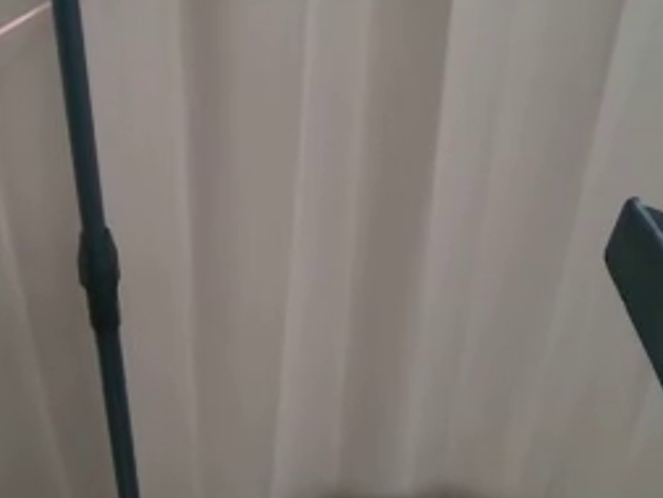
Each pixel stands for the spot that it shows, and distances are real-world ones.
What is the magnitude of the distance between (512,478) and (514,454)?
0.061 metres

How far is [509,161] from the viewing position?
3.265 ft

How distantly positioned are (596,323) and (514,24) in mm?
486

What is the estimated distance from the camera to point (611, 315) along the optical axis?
1202 mm

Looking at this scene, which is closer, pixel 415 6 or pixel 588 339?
pixel 415 6

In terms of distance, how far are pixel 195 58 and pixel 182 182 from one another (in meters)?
0.155

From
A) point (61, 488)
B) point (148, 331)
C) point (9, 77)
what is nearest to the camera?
point (9, 77)

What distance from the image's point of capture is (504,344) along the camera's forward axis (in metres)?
1.189

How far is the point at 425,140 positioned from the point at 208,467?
24.59 inches

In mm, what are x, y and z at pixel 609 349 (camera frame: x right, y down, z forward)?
(388, 143, 1246)

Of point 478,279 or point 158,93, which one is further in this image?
point 478,279

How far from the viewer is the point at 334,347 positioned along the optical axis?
113.9 centimetres

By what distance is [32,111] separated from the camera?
2.796 feet

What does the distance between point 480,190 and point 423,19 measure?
22.4cm

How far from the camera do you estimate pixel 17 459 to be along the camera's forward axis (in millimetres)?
1155

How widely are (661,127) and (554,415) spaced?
1.610ft

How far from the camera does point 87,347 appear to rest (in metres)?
1.058

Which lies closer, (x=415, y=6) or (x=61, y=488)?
(x=415, y=6)

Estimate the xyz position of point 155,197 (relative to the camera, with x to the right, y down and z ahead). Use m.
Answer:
(-0.198, -0.058, 0.958)

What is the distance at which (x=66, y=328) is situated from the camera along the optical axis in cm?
104.7

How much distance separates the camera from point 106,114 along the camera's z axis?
2.800ft

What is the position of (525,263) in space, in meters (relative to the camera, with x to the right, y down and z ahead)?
(0.241, 0.018, 1.102)

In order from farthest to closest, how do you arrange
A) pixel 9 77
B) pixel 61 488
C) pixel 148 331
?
pixel 61 488, pixel 148 331, pixel 9 77
